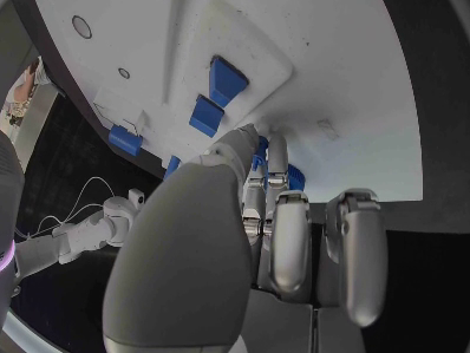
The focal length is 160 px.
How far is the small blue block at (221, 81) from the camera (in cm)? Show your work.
Actual size ≈ 1.9 cm
Edge pixels: (210, 70), (236, 96)
Apparent size = sqrt((236 - 210)^2 + (96 - 70)^2) = 37 px
Distance from the camera = focal length * actual size / apparent size = 160 * 1.9 / 37 = 8.2 cm
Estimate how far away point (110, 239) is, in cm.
35.5
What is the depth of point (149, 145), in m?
0.29
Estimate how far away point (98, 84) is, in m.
0.15
